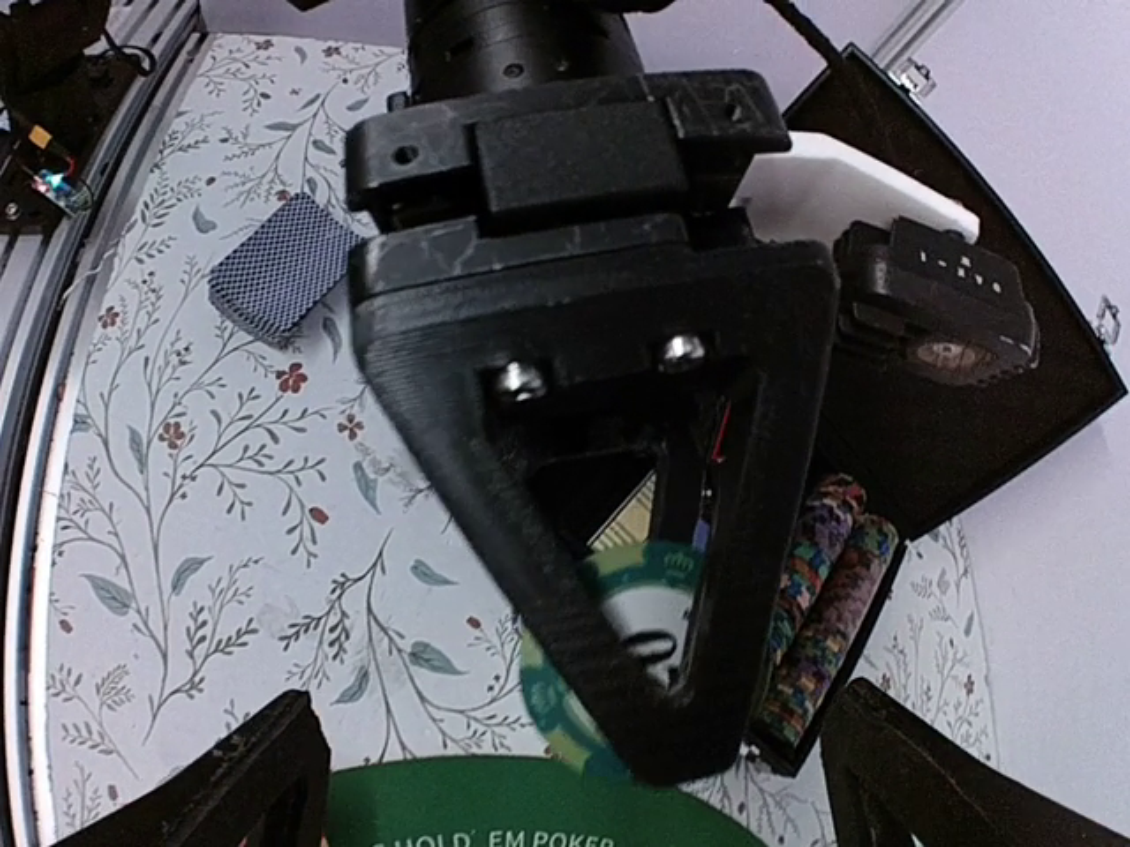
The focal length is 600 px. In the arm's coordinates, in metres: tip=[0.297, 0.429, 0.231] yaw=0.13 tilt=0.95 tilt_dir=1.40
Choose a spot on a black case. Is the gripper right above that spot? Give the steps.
Black case: at (931, 449)
Spot straight below the gripper: (575, 727)
Offset right in the image: about 0.331 m
Offset up in the image: about 0.144 m
Image right, in the arm's axes = (cos(yaw), sin(yaw)) = (cos(0.13), sin(0.13)) = (0.992, 0.130)
Image up, in the arm's axes = (-sin(yaw), cos(yaw)) = (-0.130, 0.992)
Move = offset right * image right + offset up * image up = 0.331 * (0.992, 0.130) + 0.144 * (-0.130, 0.992) = (0.310, 0.186) m
Goal = tip + move = (0.297, 0.429) + (0.310, 0.186) = (0.607, 0.615) m
Distance to move = sqrt(0.310^2 + 0.186^2) = 0.362 m
Lined up (within 0.02 m)? 0.362 >= 0.02, so no
